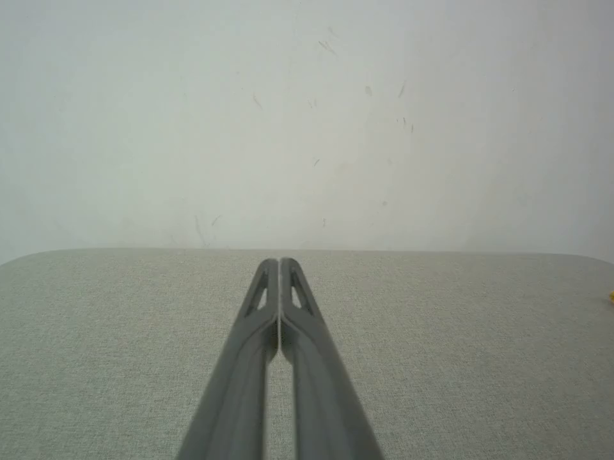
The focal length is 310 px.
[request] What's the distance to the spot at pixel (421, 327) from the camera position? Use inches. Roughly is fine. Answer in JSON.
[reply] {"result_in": 14}
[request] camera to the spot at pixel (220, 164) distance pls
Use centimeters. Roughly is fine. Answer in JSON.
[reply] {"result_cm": 60}
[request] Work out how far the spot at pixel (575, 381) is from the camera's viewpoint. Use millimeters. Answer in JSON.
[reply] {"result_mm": 295}
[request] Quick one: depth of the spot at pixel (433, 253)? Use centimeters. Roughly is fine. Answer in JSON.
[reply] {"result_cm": 55}
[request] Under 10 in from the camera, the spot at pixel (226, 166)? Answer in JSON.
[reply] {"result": false}
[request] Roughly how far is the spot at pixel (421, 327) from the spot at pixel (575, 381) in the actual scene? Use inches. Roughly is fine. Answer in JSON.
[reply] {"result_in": 5}
